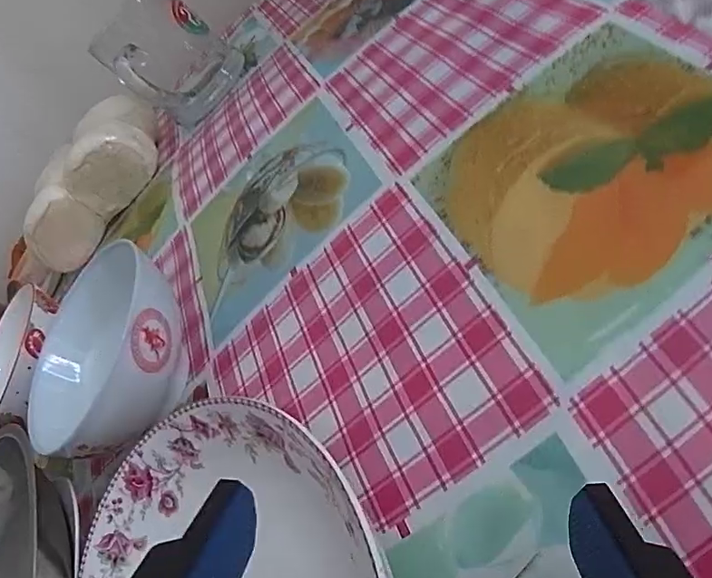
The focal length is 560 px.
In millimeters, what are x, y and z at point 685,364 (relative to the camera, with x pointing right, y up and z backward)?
(85, -18, -126)

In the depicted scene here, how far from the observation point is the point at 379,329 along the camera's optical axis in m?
0.202

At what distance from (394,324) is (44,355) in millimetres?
213

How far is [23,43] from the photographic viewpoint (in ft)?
1.663

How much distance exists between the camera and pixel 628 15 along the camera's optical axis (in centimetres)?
19.7

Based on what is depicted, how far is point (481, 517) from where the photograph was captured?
14.3cm

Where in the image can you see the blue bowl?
(107, 355)

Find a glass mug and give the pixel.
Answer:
(166,56)

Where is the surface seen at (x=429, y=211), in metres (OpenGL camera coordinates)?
(0.028, 0.030, -0.213)

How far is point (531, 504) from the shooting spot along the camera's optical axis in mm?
136

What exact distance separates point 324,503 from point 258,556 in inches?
1.56

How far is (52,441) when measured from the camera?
0.800 ft

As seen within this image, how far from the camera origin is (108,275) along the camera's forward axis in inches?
11.19

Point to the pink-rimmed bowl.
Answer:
(12,355)

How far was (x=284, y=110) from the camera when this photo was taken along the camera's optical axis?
13.30 inches

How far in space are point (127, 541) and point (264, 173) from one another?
8.27 inches

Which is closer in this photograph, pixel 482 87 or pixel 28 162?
pixel 482 87

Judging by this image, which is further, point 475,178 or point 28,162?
point 28,162

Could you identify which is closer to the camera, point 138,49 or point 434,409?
point 434,409
